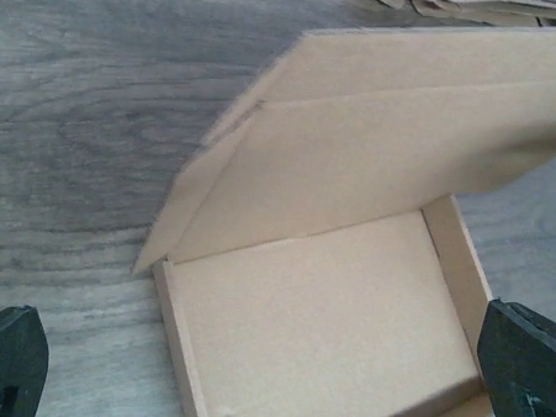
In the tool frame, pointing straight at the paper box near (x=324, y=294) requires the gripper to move down.
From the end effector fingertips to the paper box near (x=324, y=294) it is 21.2 cm.
